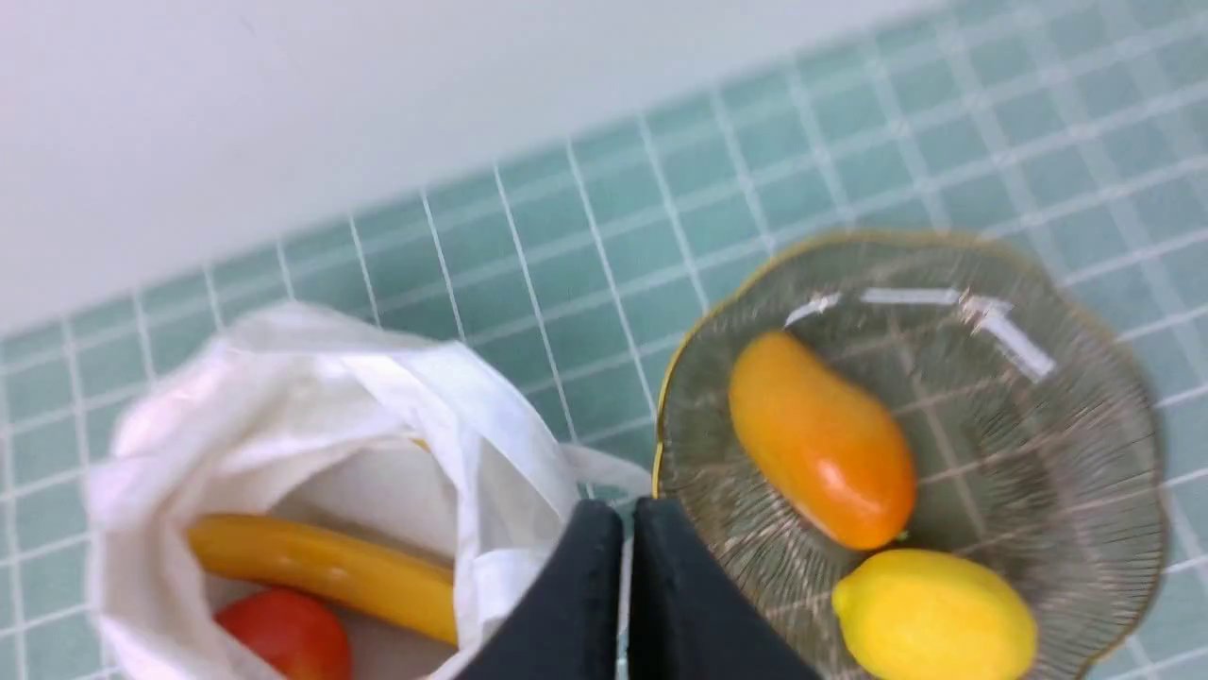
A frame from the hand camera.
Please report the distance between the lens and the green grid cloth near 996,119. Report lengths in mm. About 510 millimetres.
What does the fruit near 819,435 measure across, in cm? About 6.5 centimetres.
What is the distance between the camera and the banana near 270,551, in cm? About 41.5 centimetres.
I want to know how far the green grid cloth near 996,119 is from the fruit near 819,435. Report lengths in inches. About 9.6 inches.
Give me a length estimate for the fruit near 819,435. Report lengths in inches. About 4.5 inches.
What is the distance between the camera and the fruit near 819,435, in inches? About 15.9 inches.
